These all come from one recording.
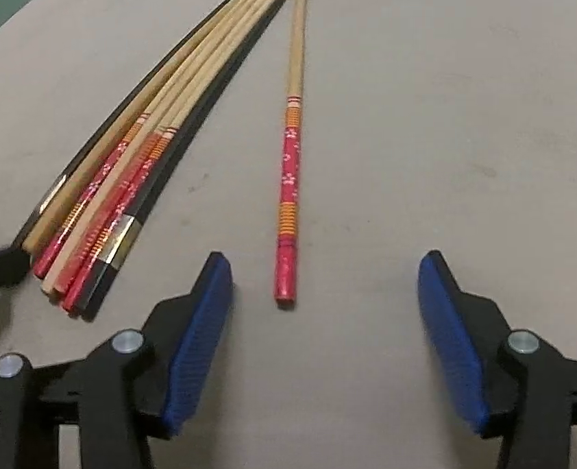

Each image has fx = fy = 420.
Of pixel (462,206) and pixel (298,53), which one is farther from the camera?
pixel (298,53)
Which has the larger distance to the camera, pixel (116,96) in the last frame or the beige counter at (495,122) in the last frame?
pixel (116,96) in the last frame
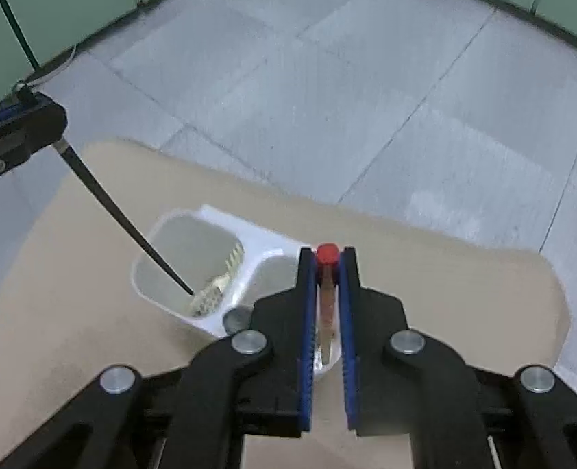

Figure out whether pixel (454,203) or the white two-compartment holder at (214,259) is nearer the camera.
the white two-compartment holder at (214,259)
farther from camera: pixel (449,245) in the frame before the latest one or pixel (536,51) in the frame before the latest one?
pixel (536,51) in the frame before the latest one
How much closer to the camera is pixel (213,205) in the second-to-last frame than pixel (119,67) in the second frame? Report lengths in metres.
1.139 meters
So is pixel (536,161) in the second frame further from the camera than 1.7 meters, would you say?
no
